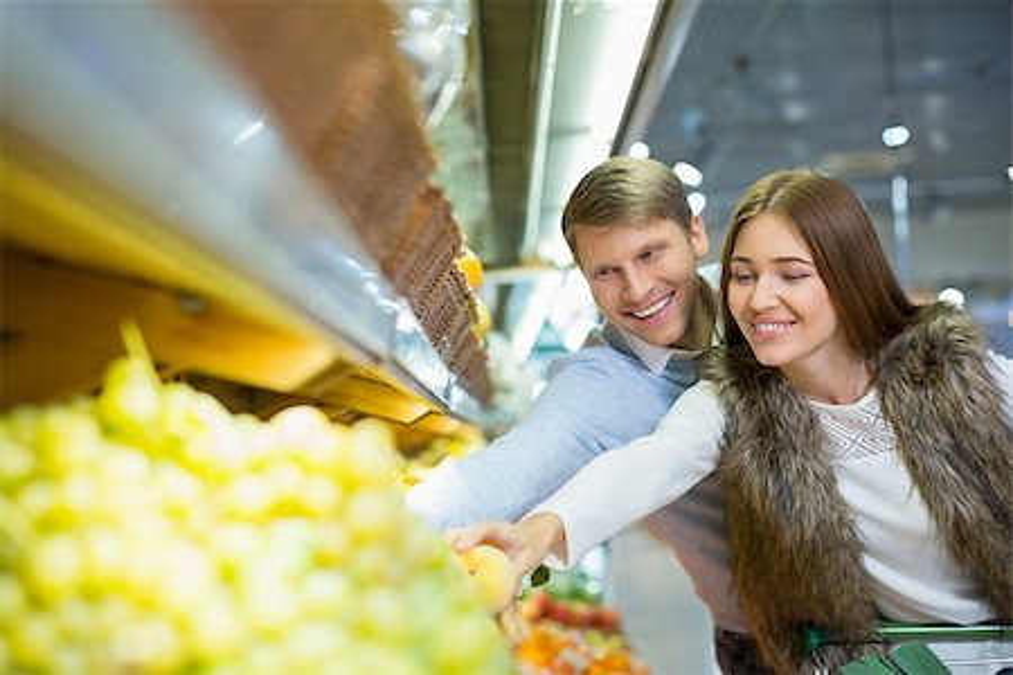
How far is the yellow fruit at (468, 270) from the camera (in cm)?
223.1
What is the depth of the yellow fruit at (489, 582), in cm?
124.7
